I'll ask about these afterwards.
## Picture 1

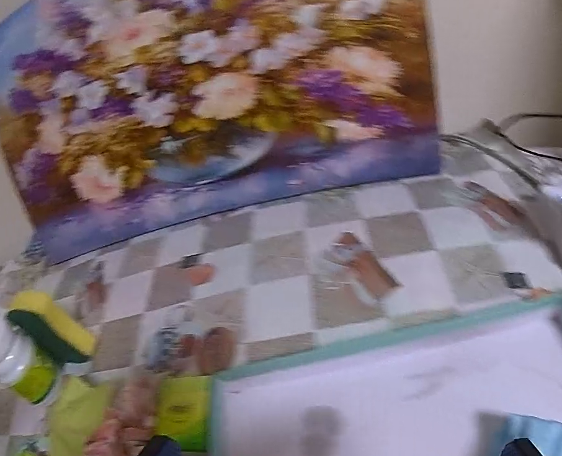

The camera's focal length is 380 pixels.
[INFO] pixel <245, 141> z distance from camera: 456 mm
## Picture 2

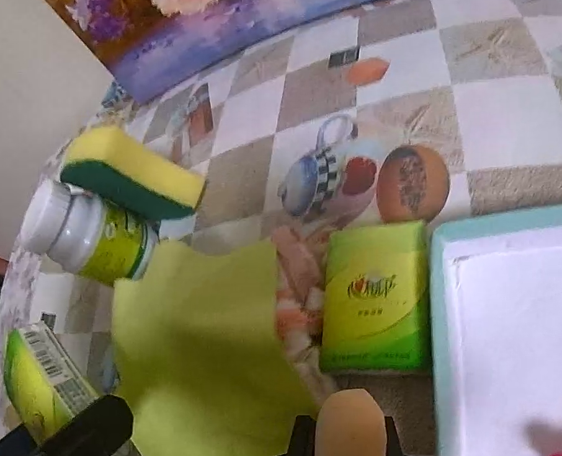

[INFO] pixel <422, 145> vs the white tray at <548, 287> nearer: The white tray at <548, 287>
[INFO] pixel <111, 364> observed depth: 272 mm
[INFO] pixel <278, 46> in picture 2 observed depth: 333 mm
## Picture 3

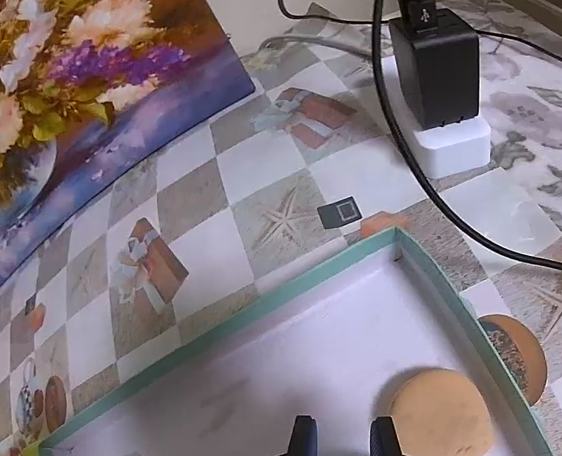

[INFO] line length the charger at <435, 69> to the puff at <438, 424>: 179 mm
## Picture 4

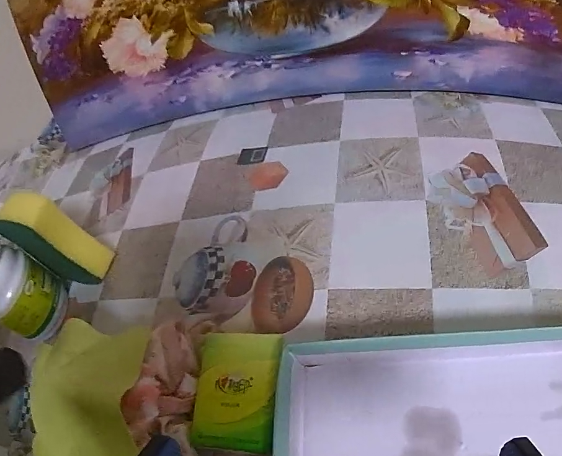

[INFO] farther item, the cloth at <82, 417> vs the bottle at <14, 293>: The bottle
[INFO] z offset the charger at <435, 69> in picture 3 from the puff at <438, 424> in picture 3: 45 mm
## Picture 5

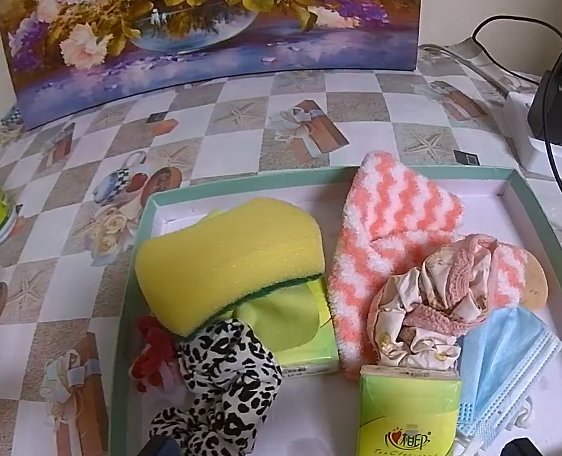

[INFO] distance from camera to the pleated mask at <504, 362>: 175 mm
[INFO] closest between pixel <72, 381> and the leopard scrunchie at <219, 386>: The leopard scrunchie at <219, 386>
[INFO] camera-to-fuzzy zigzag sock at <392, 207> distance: 230 mm
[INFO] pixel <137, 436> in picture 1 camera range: 252 mm
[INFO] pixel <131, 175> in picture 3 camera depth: 380 mm
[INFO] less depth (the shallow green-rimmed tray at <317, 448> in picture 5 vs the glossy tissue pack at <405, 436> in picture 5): The glossy tissue pack
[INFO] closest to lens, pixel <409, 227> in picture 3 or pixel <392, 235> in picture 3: Pixel <392, 235> in picture 3
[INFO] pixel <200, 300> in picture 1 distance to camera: 378 mm
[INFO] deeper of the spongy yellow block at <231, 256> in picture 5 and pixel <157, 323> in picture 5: Pixel <157, 323> in picture 5
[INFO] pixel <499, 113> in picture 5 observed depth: 381 mm
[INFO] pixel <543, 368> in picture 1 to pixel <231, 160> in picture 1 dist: 400 mm
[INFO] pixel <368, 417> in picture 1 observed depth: 237 mm
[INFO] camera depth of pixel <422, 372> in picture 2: 133 mm
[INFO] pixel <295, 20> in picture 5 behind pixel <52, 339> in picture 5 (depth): 179 mm
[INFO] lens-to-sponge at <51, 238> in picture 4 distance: 238 mm
